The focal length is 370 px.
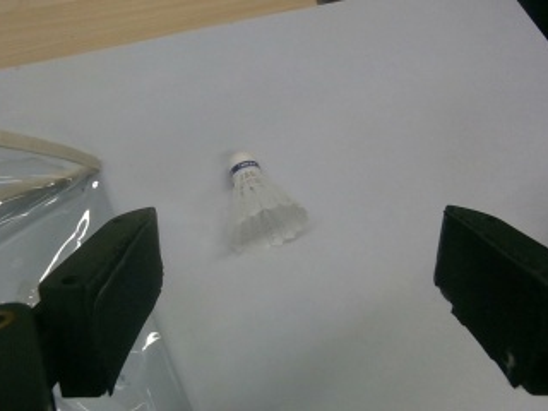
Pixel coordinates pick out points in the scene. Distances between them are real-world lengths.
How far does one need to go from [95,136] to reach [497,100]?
17.03 inches

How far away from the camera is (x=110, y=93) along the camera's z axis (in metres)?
0.315

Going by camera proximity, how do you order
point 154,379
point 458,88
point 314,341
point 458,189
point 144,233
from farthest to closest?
point 458,88, point 458,189, point 314,341, point 154,379, point 144,233

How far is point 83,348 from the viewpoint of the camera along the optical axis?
64mm

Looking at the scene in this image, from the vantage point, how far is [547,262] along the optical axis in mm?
71

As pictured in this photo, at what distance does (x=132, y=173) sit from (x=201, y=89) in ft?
0.337

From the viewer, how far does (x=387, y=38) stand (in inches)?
16.70

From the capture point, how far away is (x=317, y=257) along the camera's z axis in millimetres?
314

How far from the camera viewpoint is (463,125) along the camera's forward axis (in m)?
0.408

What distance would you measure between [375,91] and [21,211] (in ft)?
1.124

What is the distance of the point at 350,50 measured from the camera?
403mm

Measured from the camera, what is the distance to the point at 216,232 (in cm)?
29.9

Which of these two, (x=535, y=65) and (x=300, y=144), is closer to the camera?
(x=300, y=144)

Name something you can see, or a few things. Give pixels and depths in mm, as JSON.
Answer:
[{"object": "shuttlecock", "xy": [259, 206], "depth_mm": 298}]

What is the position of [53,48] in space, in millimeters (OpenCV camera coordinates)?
(-208, -148, 340)

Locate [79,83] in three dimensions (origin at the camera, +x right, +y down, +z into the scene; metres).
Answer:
(-0.168, -0.105, 0.311)

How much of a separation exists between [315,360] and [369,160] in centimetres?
18.9

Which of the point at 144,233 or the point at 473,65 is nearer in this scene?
the point at 144,233
